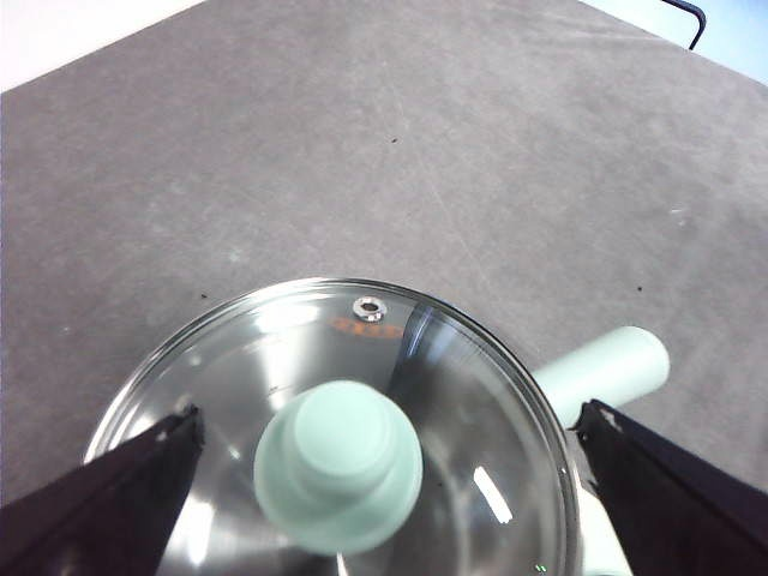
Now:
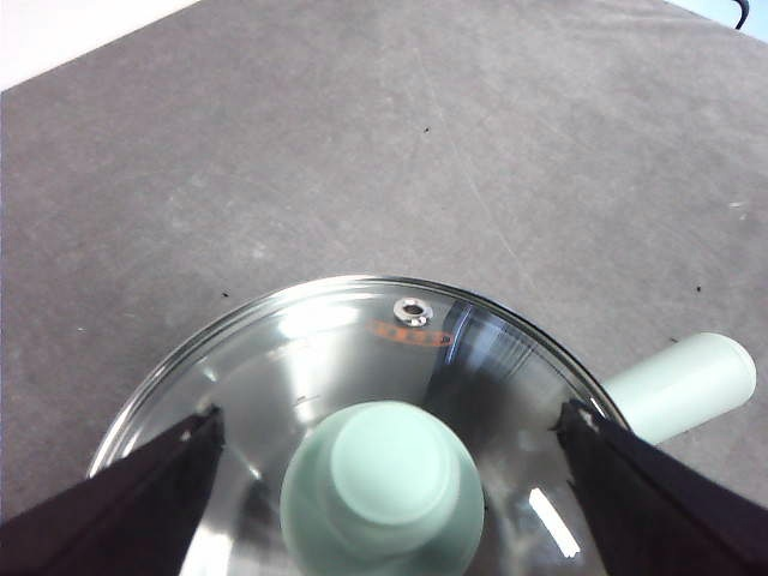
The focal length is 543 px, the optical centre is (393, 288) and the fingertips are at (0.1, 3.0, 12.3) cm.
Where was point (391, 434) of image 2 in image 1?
[343, 404]
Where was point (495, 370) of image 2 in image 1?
[439, 358]
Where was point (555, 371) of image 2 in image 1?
[490, 359]
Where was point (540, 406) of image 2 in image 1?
[476, 387]
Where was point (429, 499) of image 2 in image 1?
[373, 454]
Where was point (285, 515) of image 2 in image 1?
[258, 477]
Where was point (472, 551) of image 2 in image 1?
[412, 497]
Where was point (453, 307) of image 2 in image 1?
[404, 305]
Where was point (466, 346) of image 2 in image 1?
[415, 337]
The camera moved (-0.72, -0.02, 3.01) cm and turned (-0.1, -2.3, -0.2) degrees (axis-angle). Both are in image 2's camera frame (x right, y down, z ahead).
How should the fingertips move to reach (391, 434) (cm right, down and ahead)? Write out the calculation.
In image 1: (343, 404)
Lens distortion: small
With the camera's turn undone = (343, 404) rotated by (0.1, 2.3, 0.2) degrees = (365, 403)
Disparity in y = 403 − 434 = -31 px
Pixels from centre = 403 − 288 = 115 px
Depth = (focal length × move down − pixels from centre × move ahead) ÷ disparity = (543 × (-0.02) − 115 × 3.01) ÷ (-31) = (-10.86 − 346.15) ÷ (-31) = -357.01 ÷ (-31) = 11.5 cm
Right of the camera = (x − centre x) × depth ÷ focal length = (391 − 393) × 11.5 ÷ 543 = 0.0 cm
Down from the camera = (y − centre y) × depth ÷ focal length = (434 − 288) × 11.5 ÷ 543 = 3.1 cm
From the fingertips = (right, down, depth) − fingertips = (0.0, 3.1, 11.5) − (0.1, 3.0, 12.3) = (-0.1, 0.1, -0.8) cm
Between the fingers? yes
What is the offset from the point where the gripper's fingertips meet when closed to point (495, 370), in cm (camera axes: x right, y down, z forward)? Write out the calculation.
In image 1: (439, 358)
Lens distortion: small
With the camera's turn undone = (439, 358) rotated by (0.1, 2.3, 0.2) degrees = (461, 358)
Disparity in x = 461 − 495 = -34 px
Pixels from centre = 461 − 393 = 68 px
Depth = (focal length × move right − pixels from centre × move ahead) ÷ disparity = (543 × (-0.72) − 68 × 3.01) ÷ (-34) = (-390.96 − 204.68) ÷ (-34) = -595.64 ÷ (-34) = 17.5 cm
Right of the camera = (x − centre x) × depth ÷ focal length = (495 − 393) × 17.5 ÷ 543 = 3.3 cm
Down from the camera = (y − centre y) × depth ÷ focal length = (370 − 288) × 17.5 ÷ 543 = 2.6 cm
From the fingertips = (right, down, depth) − fingertips = (3.3, 2.6, 17.5) − (0.1, 3.0, 12.3) = (3.2, -0.4, 5.2) cm
Between the fingers? no
